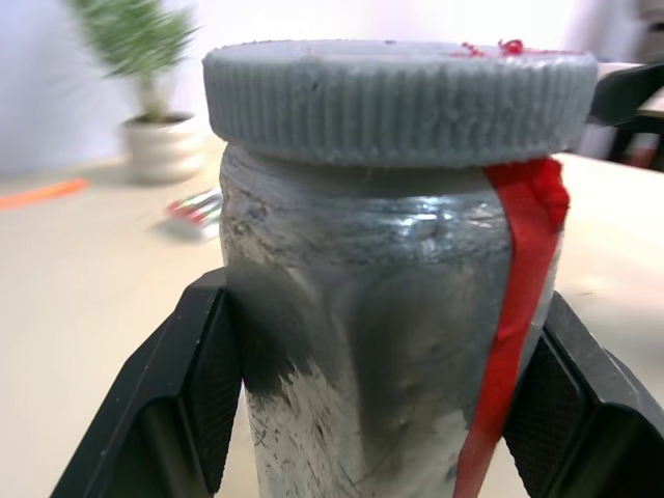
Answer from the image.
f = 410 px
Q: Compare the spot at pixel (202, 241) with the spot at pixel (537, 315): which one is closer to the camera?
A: the spot at pixel (537, 315)
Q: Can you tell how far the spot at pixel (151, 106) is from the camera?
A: approx. 53.2 centimetres
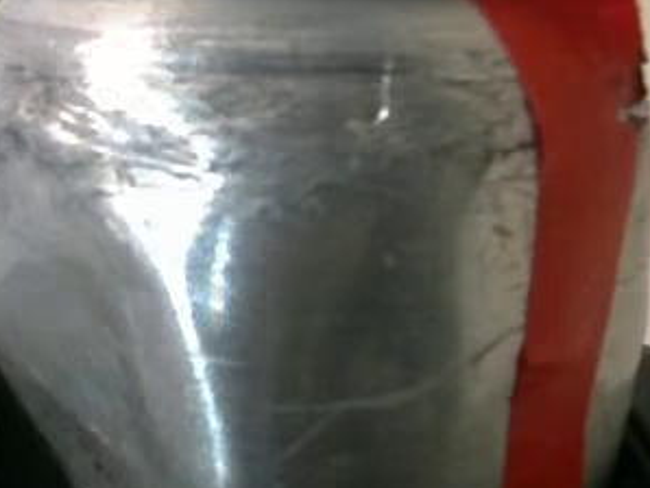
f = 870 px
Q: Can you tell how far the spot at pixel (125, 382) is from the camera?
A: approx. 6.1 centimetres
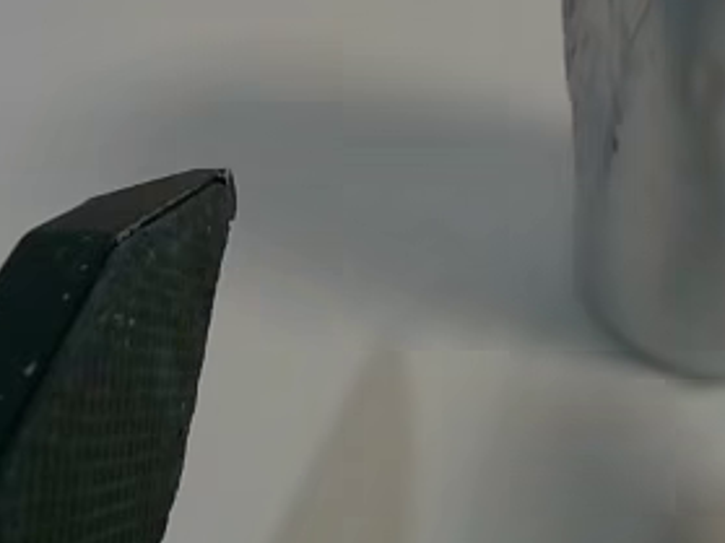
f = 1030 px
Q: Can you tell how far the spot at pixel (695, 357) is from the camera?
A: approx. 13.4 centimetres
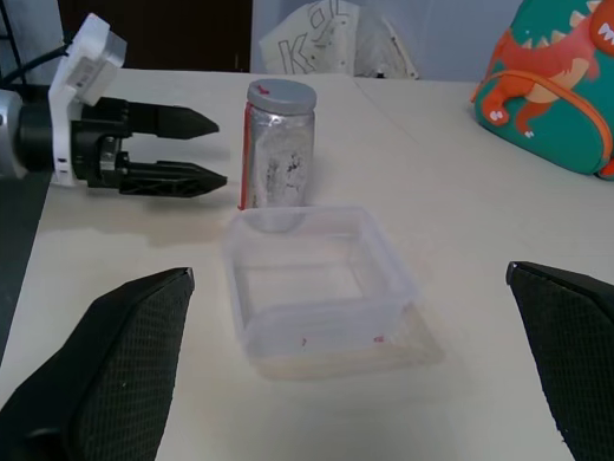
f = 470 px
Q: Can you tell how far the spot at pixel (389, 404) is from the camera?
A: approx. 25.5 centimetres
